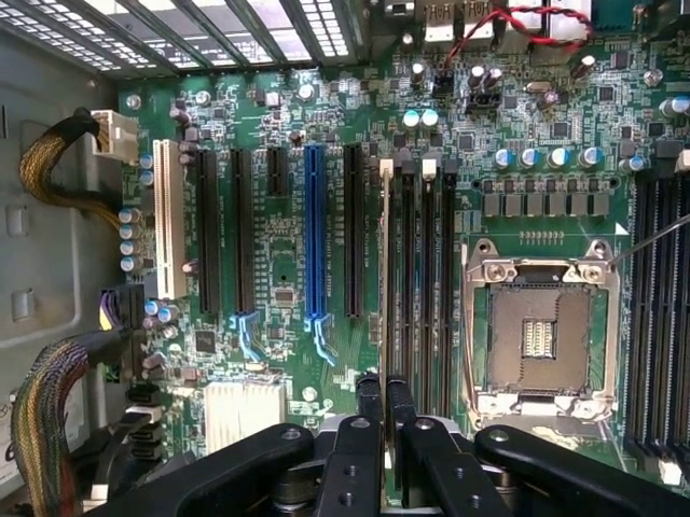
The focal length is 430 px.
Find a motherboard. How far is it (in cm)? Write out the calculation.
Position in the image: (417, 220)
Edges: (122, 262), (682, 262)
Size in pixels = 682 - 122 = 560 px
Physical size ≈ 29.3 cm
Depth = focal length * physical size / size in pixels = 430 * 29.3 / 560 = 22.5 cm
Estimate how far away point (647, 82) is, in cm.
20.2
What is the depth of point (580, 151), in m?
0.21
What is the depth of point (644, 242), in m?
0.18
